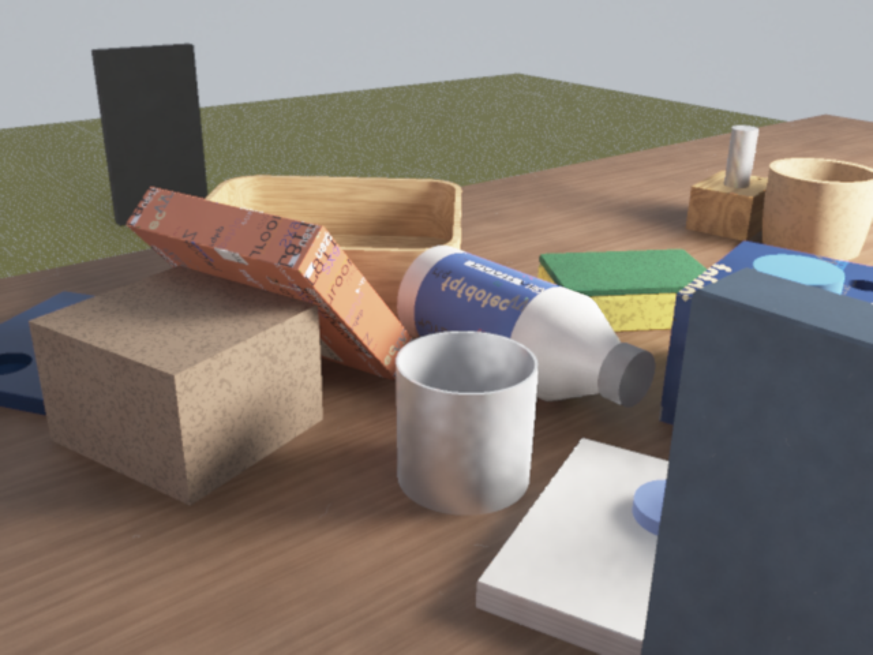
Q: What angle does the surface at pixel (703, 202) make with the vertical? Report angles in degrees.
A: 0 degrees
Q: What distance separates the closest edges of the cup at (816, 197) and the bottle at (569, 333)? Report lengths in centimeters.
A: 29 centimeters
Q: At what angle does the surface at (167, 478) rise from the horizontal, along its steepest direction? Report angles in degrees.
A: 90 degrees
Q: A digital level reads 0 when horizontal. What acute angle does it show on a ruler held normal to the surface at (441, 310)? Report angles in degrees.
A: 16 degrees
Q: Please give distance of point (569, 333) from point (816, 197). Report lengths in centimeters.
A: 33 centimeters
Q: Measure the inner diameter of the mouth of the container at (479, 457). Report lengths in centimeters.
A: 6 centimeters
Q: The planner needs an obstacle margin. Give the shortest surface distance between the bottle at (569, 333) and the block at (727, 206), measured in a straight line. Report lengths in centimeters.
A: 29 centimeters
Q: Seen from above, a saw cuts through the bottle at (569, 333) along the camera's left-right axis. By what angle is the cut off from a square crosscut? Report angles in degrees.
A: 43 degrees
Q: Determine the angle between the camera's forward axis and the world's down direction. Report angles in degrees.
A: 66 degrees
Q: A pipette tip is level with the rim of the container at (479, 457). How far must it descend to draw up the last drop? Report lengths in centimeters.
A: 5 centimeters
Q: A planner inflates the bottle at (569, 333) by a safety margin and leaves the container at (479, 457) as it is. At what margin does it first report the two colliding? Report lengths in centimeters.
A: 4 centimeters
